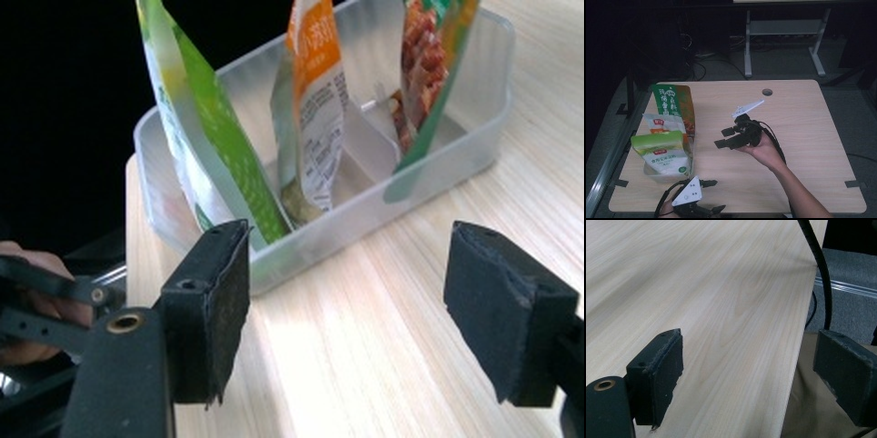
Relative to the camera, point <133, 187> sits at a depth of 42 centimetres.
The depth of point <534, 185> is 26 centimetres.
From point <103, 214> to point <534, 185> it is 109 centimetres.
